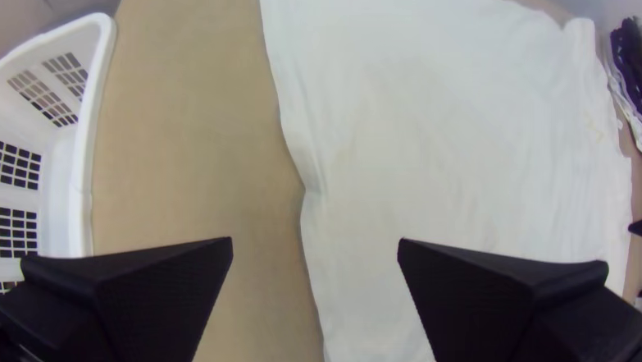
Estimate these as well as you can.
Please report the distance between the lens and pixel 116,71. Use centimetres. It's 22.9cm away.
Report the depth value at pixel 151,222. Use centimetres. Around 21.0cm.
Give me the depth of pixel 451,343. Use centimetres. Approximately 6.9cm.
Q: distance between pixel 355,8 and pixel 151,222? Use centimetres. Around 29.8cm, point to point.
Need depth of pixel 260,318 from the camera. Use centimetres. Around 20.8cm.
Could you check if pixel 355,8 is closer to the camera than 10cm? no
